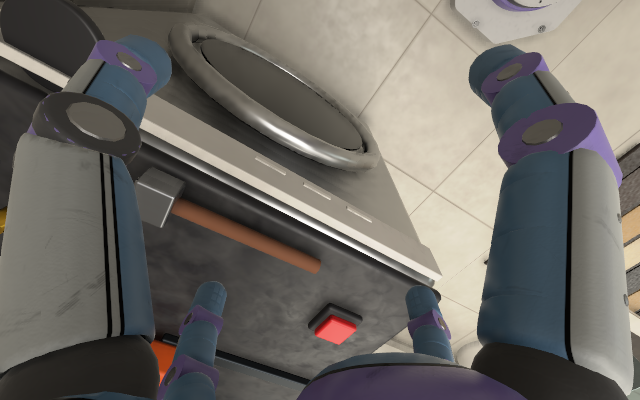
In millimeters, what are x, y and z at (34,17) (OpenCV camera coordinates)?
(-281, -180, 279)

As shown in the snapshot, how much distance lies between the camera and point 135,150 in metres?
0.08

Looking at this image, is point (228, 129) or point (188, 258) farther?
point (228, 129)

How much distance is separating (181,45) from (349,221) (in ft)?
1.46

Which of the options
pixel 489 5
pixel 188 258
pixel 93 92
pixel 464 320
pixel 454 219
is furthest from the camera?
pixel 464 320

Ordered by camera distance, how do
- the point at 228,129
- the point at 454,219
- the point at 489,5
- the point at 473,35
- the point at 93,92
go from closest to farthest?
the point at 93,92 < the point at 228,129 < the point at 489,5 < the point at 473,35 < the point at 454,219

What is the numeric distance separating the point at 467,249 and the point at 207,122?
1.65 m

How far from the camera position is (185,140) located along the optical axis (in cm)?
34.1

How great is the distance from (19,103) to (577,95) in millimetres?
1705

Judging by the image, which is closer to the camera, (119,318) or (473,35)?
(119,318)

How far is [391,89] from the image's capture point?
1189mm

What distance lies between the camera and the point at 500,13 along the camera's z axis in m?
1.01

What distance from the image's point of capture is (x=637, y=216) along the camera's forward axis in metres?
1.49

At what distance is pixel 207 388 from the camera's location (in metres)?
0.14

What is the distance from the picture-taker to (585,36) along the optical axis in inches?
42.63

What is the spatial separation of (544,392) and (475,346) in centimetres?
259.0

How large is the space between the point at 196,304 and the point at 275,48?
1.14 m

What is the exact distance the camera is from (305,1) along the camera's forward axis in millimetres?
1029

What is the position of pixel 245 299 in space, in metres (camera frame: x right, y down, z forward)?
(-0.124, 0.166, 0.471)

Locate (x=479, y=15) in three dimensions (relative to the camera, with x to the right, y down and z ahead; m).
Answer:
(0.570, -0.659, 1.010)

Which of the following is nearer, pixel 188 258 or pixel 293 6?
pixel 188 258

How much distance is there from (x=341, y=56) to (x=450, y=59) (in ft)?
1.43

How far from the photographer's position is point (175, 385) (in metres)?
0.13
